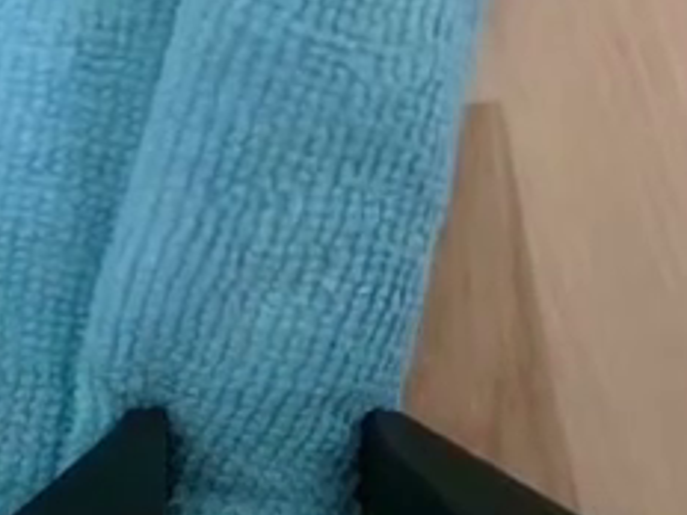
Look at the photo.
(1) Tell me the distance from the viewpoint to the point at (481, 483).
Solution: 3.4 inches
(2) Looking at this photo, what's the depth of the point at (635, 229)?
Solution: 4.6 inches
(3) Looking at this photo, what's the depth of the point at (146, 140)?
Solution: 4.3 inches
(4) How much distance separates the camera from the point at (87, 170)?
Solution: 4.4 inches
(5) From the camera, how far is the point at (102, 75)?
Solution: 4.5 inches
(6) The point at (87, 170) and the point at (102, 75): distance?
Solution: 0.5 inches
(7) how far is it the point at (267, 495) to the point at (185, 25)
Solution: 2.1 inches
